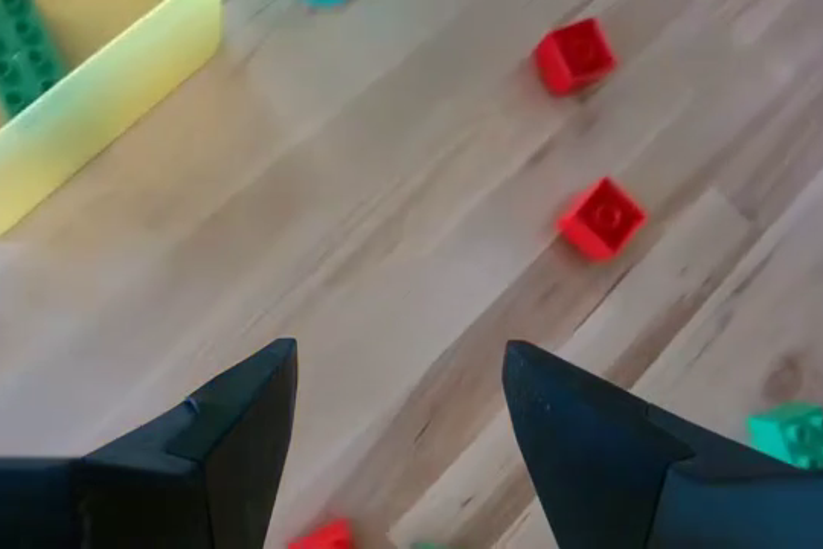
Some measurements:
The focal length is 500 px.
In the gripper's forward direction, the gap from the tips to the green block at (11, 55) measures 157 mm.
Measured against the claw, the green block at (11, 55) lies left.
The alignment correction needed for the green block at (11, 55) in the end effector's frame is 178 mm left and 76 mm up.
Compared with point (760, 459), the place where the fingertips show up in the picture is higher.
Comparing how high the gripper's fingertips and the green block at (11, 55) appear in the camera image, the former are lower.
